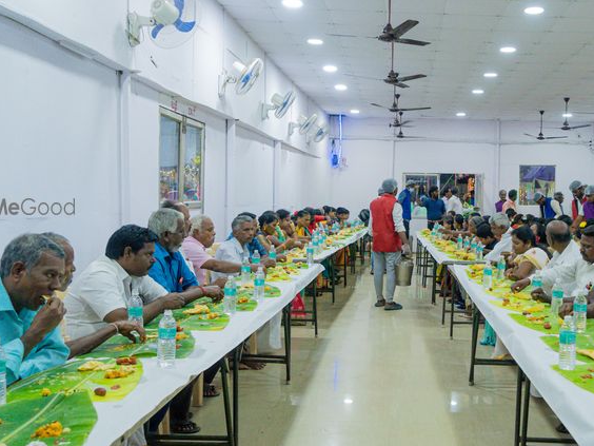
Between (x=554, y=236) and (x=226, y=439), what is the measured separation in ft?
9.13

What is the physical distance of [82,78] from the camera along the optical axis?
15.3 feet

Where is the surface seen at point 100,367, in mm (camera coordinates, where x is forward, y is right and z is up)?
(2524, -740, -556)

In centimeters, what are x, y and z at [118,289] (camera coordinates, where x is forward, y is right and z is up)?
(325, -87, -33)

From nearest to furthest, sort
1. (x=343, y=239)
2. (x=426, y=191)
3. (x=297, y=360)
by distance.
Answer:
(x=297, y=360)
(x=343, y=239)
(x=426, y=191)

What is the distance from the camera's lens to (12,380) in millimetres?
2395

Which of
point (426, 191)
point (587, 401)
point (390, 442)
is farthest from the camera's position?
point (426, 191)

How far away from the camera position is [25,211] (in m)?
3.96

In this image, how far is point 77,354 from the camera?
2.77 metres

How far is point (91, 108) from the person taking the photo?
4.79 meters

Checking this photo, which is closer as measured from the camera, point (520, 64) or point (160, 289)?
point (160, 289)

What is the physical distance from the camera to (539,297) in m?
4.10

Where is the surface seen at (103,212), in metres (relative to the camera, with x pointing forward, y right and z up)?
(4.98, -1.43, 0.08)

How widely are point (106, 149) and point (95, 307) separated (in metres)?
2.18

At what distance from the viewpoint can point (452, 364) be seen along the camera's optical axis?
526 cm

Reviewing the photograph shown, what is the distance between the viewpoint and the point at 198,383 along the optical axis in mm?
4270

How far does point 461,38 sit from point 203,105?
370 centimetres

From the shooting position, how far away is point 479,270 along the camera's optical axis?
5658 millimetres

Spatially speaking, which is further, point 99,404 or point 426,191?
point 426,191

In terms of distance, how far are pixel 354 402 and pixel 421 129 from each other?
44.1ft

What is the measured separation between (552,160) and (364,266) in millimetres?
7231

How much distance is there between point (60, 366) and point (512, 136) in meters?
15.8

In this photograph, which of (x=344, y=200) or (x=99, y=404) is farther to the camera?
(x=344, y=200)
